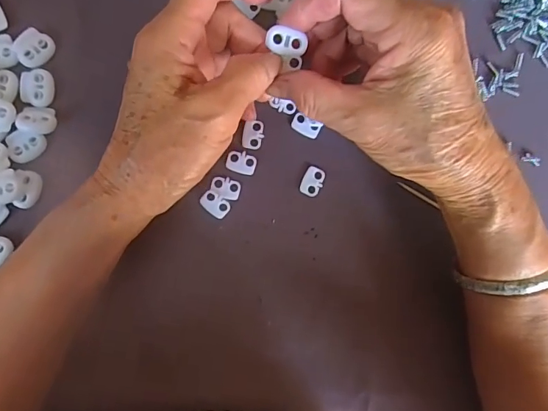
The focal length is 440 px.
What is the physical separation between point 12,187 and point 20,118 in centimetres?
4.1

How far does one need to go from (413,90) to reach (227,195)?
125 mm

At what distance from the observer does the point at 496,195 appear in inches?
8.85

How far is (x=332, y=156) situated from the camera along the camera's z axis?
0.946 ft

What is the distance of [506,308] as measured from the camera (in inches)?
9.84

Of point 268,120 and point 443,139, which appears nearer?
point 443,139

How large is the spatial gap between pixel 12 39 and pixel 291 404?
0.932 feet

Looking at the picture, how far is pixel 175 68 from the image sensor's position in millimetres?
202

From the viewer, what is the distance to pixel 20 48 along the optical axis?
24.9cm

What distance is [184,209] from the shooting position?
0.887ft

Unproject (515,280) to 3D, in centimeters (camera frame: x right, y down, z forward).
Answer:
(12.5, 3.9, 23.9)

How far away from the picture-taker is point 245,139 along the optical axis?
0.28 metres

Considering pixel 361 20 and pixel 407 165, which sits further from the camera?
pixel 407 165

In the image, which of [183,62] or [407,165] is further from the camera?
[407,165]

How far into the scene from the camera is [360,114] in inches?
8.59

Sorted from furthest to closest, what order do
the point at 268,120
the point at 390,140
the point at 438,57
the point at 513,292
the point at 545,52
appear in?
the point at 545,52 > the point at 268,120 > the point at 513,292 > the point at 390,140 > the point at 438,57

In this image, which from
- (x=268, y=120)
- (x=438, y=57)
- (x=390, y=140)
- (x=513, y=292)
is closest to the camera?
(x=438, y=57)

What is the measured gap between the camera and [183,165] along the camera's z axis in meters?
0.20

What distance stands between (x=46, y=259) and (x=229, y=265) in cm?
11.1

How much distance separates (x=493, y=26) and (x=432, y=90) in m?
0.15

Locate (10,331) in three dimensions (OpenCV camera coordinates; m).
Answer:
(-0.127, 0.060, 0.206)

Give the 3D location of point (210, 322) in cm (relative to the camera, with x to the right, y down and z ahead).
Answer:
(-4.1, 7.5, 28.3)

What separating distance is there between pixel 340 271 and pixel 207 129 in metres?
0.14
